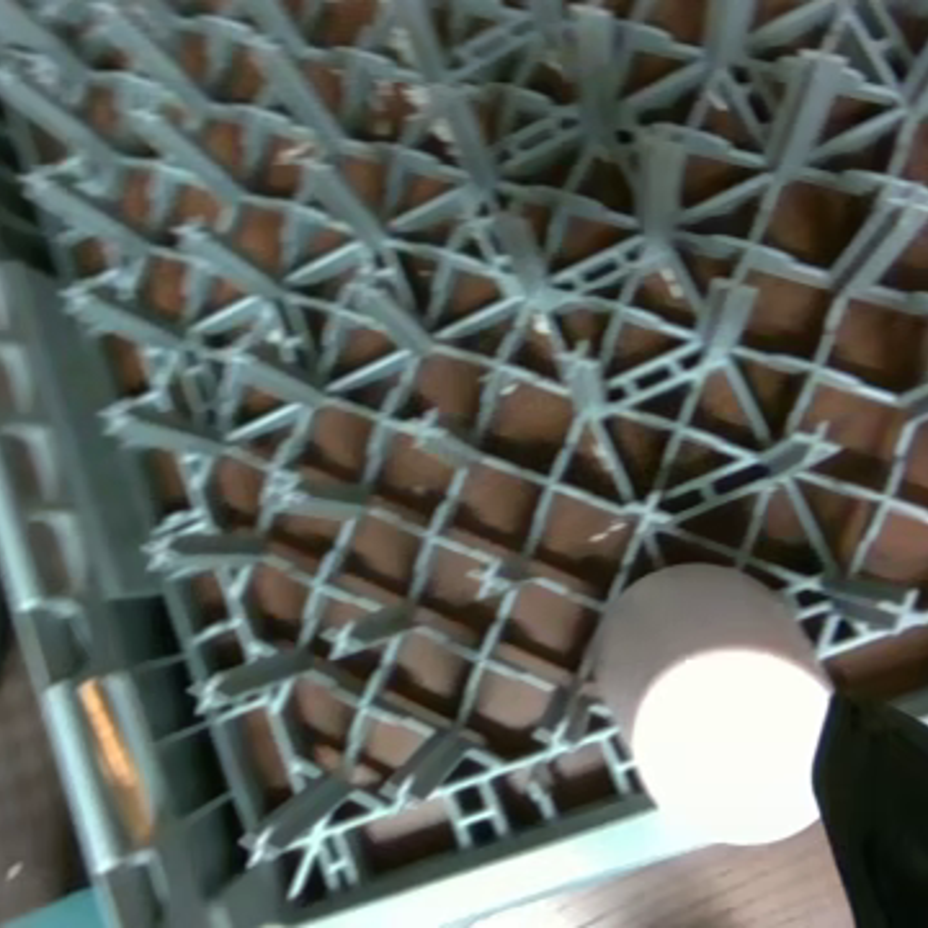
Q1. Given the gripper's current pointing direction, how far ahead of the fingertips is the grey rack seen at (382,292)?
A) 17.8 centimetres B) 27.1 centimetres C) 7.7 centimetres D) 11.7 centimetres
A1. B

